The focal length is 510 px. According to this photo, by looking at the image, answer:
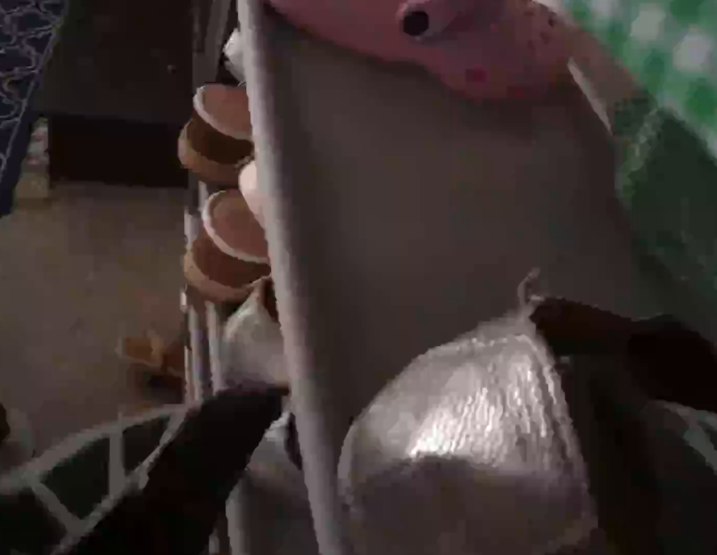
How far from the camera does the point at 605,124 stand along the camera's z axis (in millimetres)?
364

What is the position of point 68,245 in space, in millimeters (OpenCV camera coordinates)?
(-531, -56, 930)

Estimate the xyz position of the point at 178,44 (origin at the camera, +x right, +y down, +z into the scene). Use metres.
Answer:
(-0.415, -0.523, 1.125)

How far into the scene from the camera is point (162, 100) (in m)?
1.015

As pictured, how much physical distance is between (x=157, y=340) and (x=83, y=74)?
561 millimetres

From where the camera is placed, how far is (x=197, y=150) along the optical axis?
1.299ft

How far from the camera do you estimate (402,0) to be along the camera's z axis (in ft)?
0.883

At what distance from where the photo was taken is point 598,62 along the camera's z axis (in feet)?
1.200

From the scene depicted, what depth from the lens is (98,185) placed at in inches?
40.40

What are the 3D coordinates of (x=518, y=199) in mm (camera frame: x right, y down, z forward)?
(87, -44, 268)

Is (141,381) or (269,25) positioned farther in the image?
(141,381)

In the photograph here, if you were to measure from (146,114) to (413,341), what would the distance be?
959mm

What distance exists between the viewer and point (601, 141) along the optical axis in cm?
34.8

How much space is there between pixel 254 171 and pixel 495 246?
0.145 meters

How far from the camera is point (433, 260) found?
21.7cm

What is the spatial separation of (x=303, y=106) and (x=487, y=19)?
133mm

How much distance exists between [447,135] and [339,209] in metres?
0.102

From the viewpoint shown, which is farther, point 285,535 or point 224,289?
point 224,289

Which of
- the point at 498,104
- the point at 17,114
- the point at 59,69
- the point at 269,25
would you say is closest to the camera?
the point at 269,25

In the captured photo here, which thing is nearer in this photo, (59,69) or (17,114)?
(59,69)

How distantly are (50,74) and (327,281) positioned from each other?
1.024 metres

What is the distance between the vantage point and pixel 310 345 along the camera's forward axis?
169 mm

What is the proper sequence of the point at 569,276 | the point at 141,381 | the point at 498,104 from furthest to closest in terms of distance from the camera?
the point at 141,381 > the point at 498,104 > the point at 569,276
